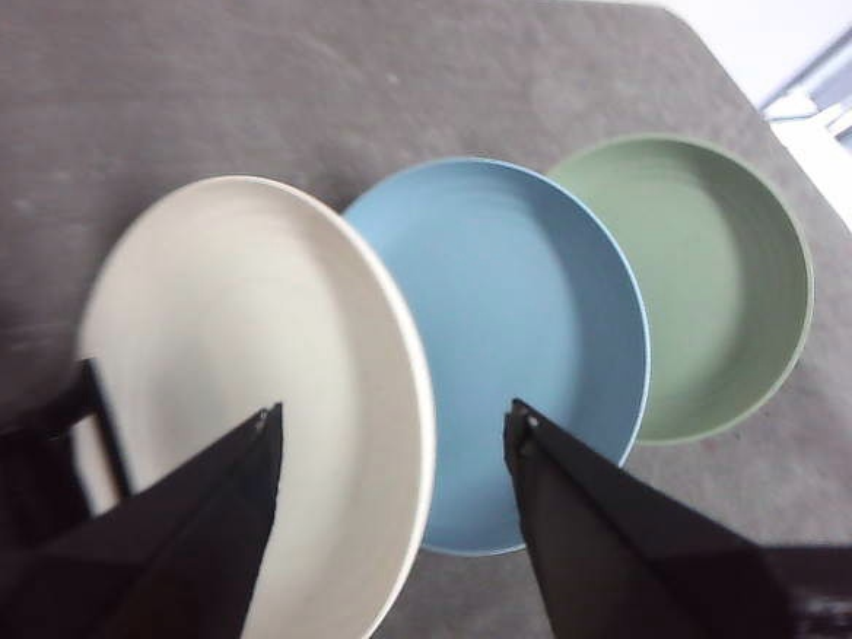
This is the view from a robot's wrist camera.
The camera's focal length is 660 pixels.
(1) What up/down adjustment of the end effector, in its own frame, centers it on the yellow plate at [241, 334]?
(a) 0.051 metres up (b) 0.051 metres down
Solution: b
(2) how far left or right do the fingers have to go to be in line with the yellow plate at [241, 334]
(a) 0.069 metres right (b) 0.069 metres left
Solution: b
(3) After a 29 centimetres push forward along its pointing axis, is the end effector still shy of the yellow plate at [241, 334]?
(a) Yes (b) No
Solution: b
